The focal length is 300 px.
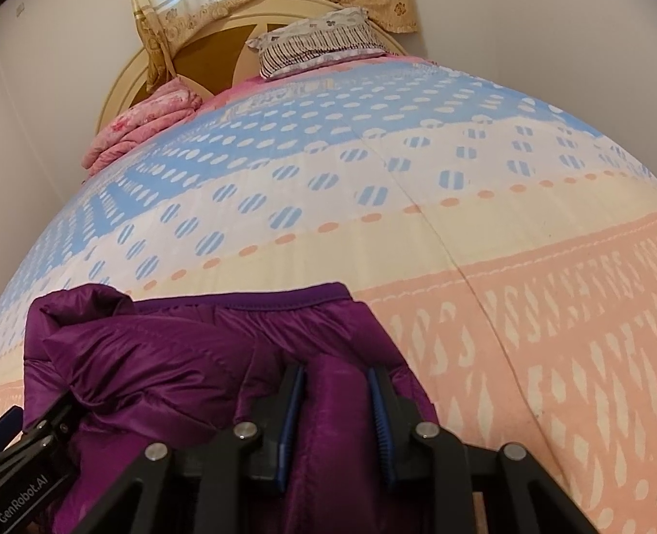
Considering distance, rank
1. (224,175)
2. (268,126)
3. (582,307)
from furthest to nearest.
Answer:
(268,126), (224,175), (582,307)

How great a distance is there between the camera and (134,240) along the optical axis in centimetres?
29.9

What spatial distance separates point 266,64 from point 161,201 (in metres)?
1.113

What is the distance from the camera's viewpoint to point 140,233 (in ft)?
1.005

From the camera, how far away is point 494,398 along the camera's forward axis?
0.103 meters

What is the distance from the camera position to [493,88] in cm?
45.5

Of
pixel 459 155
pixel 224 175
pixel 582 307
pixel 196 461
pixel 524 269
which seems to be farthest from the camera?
pixel 224 175

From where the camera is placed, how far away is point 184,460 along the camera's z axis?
0.058m

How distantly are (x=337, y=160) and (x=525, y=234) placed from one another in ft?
0.654

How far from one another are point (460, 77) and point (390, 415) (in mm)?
750

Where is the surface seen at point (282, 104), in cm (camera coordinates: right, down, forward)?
(-10.1, -36.3, 58.2)

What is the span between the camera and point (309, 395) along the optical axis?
89mm

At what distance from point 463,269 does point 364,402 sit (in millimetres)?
108

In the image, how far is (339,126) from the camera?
1.246 feet

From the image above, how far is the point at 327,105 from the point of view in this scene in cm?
48.9

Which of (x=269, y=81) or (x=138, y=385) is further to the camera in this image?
(x=269, y=81)

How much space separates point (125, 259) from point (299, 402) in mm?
290

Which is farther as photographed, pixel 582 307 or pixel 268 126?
pixel 268 126

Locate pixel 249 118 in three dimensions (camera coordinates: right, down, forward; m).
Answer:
(-0.166, -0.321, 0.563)

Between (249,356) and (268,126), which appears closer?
(249,356)

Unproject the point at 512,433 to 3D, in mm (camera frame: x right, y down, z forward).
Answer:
(76, 65, 89)

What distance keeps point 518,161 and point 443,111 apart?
0.169 m

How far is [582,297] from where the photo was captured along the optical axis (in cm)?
12.2
